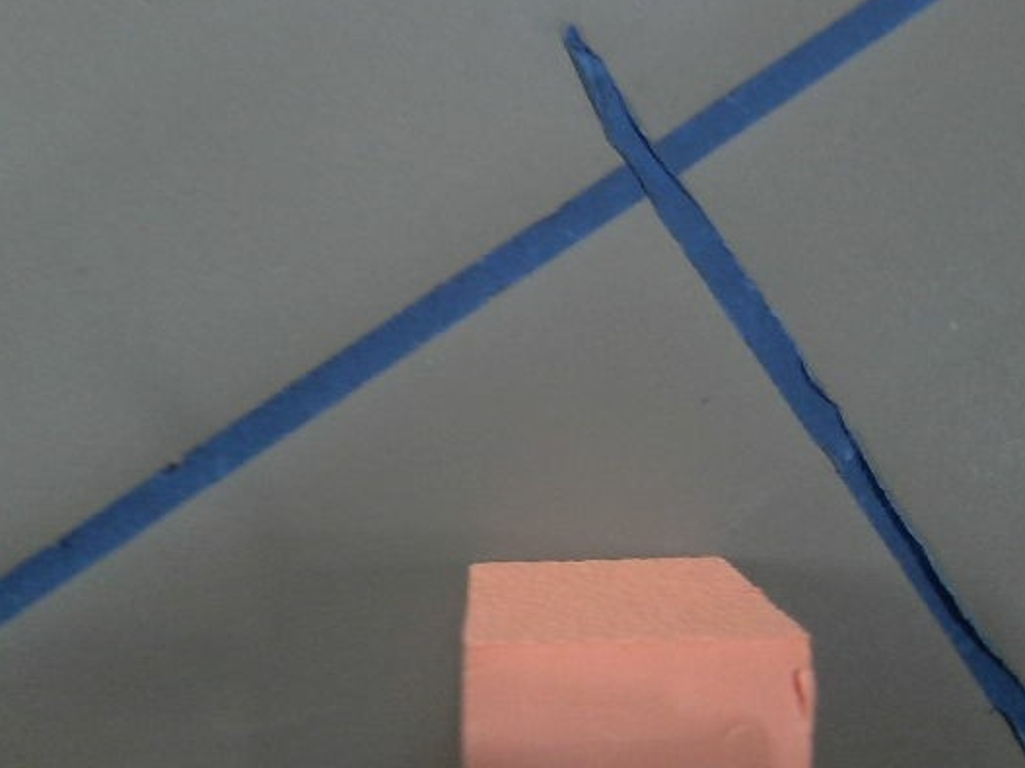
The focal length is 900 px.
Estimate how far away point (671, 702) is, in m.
0.152
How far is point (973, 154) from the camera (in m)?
0.219
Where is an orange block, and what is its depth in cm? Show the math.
Location: (660, 662)
Endpoints: (465, 663), (810, 663)
Span in the image = 810 − 465 = 345 px
Real span ≈ 5.9 cm
Depth = focal length × real span ÷ span in the image = 900 × 5.9 ÷ 345 = 15.4 cm
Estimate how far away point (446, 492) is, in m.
0.212
